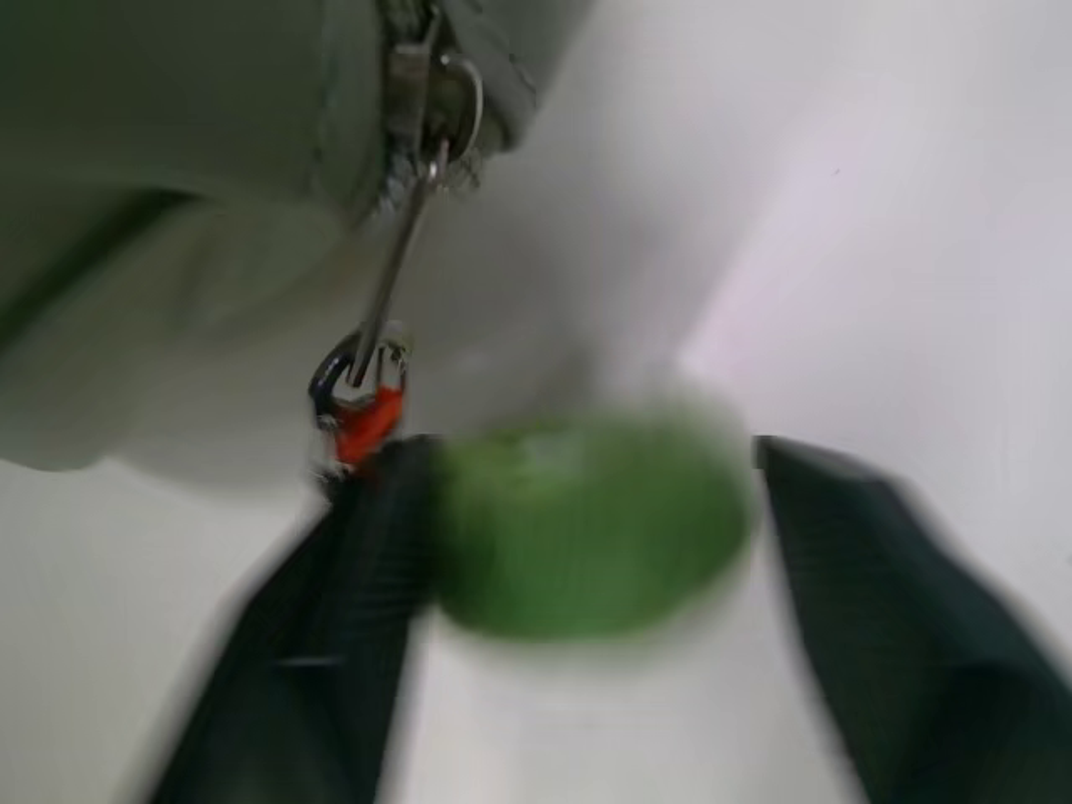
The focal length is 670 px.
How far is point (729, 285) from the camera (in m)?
0.17
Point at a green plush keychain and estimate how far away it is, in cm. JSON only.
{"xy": [587, 528], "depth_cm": 8.7}
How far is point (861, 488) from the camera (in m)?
0.08
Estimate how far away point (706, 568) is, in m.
0.09
